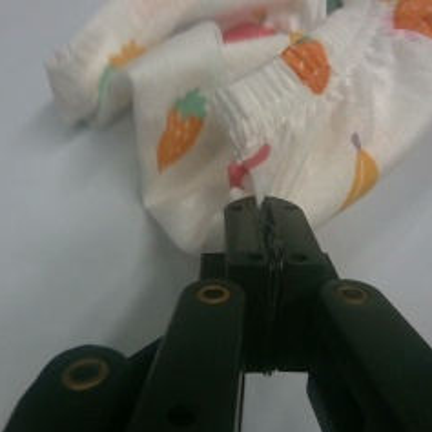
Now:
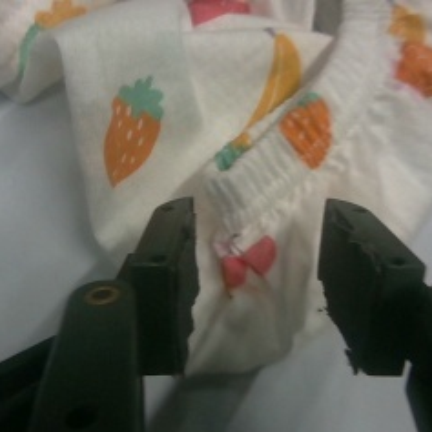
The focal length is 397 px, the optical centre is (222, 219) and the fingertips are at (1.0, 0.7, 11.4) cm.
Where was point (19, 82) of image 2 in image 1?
[97, 111]
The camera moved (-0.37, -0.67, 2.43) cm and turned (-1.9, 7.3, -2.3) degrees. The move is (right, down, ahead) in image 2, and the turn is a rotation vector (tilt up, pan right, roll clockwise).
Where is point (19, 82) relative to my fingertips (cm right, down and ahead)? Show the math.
Same point in image 1: (97, 111)
Lens distortion: small, but the shift is too small to rely on once the turn is undone
Depth ≈ 12.2 cm
Right of the camera = (x - centre x) × depth / focal length = (19 - 222) × 12.2 / 397 = -6.2 cm
Down from the camera = (y - centre y) × depth / focal length = (82 - 219) × 12.2 / 397 = -4.2 cm
From the fingertips = (right, down, depth) - fingertips = (-6.2, -4.2, 12.2) - (1.0, 0.7, 11.4) = (-7.2, -4.9, 0.8) cm
Between the fingers? no
